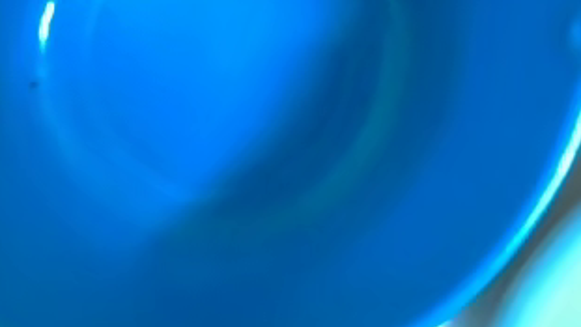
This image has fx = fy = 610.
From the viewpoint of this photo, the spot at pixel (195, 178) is 0.11 m away.
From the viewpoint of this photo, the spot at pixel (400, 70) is 0.10 m away.
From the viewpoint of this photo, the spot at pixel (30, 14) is 0.10 m away.
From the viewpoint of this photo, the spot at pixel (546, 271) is 0.17 m away.
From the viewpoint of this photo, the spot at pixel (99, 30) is 0.10 m away.
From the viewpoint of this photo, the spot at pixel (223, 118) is 0.11 m away.
